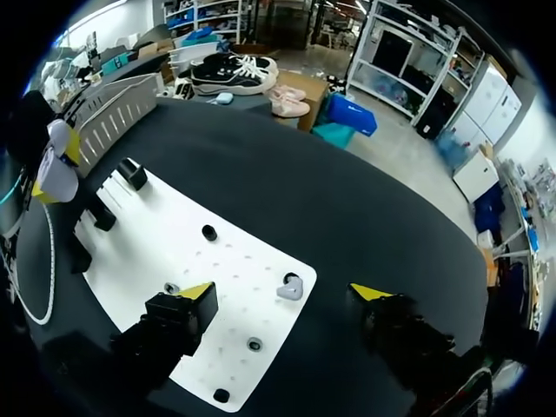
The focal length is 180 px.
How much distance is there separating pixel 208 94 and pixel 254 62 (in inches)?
8.06

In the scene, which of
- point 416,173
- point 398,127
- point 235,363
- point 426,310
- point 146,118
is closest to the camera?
point 235,363

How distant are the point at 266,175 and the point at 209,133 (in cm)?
11.8

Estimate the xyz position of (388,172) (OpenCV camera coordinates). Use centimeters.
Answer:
(93.1, -39.9, 137.0)

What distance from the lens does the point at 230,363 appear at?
108 millimetres

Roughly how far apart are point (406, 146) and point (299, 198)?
219.4cm

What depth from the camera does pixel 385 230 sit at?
0.620 feet

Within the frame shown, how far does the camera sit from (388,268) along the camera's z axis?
0.169 metres

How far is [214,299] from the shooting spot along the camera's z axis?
9.4cm

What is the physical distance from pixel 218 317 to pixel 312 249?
0.340 ft

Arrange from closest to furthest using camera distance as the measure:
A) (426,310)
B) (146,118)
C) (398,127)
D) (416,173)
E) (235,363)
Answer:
1. (235,363)
2. (426,310)
3. (146,118)
4. (416,173)
5. (398,127)

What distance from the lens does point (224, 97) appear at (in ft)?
1.552

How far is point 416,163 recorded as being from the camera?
153.2 centimetres

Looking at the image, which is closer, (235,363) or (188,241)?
(235,363)

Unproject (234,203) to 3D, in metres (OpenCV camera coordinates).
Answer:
(-0.048, -0.015, 0.183)

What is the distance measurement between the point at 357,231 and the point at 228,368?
0.181 meters

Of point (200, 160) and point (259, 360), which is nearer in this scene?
point (259, 360)

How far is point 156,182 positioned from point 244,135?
0.439 feet

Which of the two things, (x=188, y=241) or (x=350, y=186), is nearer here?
(x=188, y=241)

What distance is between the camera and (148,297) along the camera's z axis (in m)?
0.121

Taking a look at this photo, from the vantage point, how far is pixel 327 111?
0.999 m

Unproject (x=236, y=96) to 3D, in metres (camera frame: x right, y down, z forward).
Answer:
(-0.151, -0.406, 0.502)

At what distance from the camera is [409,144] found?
1695 mm
